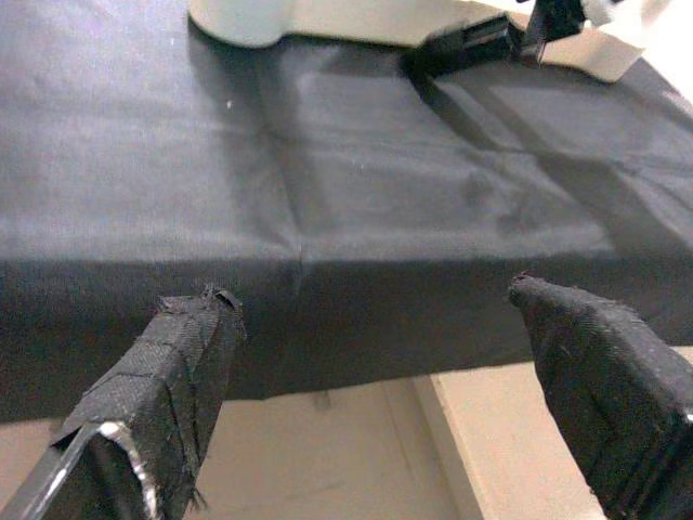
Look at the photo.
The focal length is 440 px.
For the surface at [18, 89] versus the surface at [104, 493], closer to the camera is the surface at [104, 493].
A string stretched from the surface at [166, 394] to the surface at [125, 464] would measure 1.1cm.
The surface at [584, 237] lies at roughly 26.5cm from the camera.
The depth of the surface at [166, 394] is 6.8cm.
